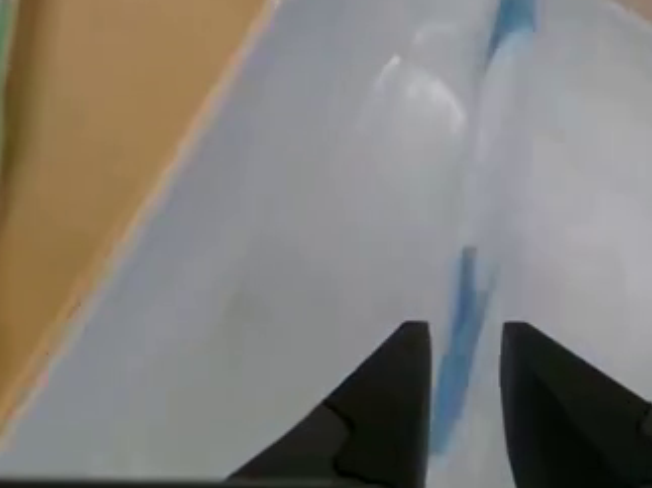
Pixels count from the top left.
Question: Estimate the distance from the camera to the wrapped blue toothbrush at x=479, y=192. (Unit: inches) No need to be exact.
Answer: 7

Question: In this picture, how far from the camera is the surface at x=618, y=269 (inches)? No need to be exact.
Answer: 7

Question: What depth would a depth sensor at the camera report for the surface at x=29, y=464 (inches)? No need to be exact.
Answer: 9

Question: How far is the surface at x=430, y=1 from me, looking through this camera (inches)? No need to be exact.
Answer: 7

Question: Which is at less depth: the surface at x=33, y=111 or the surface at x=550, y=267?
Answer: surface at x=550, y=267

